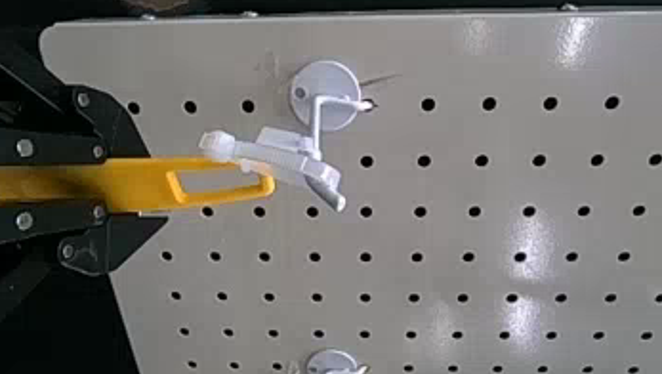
How far into the scene is the spot at pixel (226, 214), counting from the camera in cm? Round it.
Answer: 23cm
depth from camera for the spot at pixel (214, 184)
Report lengths in cm. Round it.
Answer: 22cm
The spot at pixel (638, 281) to the spot at pixel (226, 214), how far in cm? Round it.
Answer: 24cm
What depth would a depth sensor at the camera report for the spot at pixel (82, 247) in cm? Round it.
Answer: 12cm
So how far away from us is the spot at pixel (638, 281) in this picture in cm? Round it.
Answer: 23cm
In this picture, how far from the camera is the spot at pixel (607, 100) in cm? Round it.
Answer: 19cm
